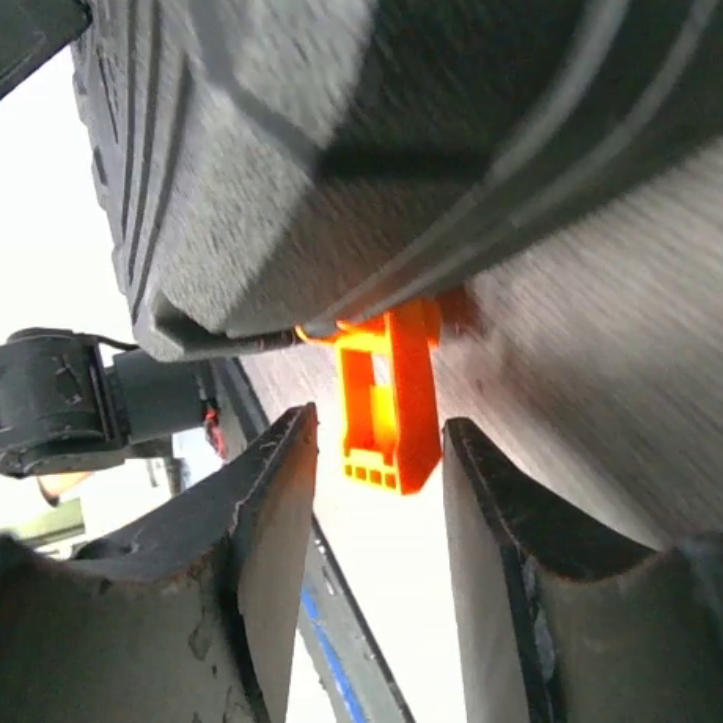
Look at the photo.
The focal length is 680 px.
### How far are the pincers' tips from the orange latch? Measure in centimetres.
0.7 cm

